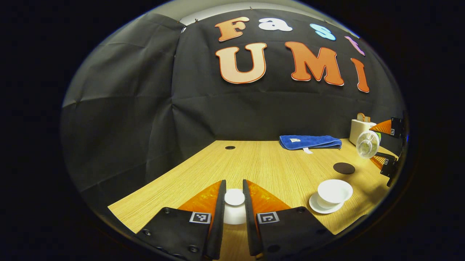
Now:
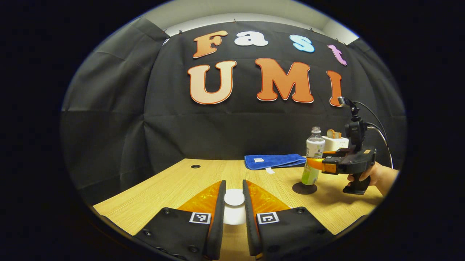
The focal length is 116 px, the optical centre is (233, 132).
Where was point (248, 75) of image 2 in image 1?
[280, 56]
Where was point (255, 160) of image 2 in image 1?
[291, 140]
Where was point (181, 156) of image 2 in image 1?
[213, 138]
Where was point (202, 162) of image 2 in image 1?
[236, 143]
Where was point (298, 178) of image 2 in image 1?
[336, 158]
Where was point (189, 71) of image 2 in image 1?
[216, 53]
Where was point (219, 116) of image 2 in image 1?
[254, 96]
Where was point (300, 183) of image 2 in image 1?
[340, 163]
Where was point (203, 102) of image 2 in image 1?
[236, 81]
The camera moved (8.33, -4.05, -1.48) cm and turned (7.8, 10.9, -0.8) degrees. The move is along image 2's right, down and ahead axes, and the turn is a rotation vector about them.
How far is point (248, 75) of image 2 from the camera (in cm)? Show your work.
In image 1: (280, 56)
Lens distortion: too large to triangulate
Depth by eye ~ 61.2 cm
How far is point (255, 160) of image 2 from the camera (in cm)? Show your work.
In image 1: (291, 140)
Lens distortion: too large to triangulate
Depth by eye ~ 65.9 cm
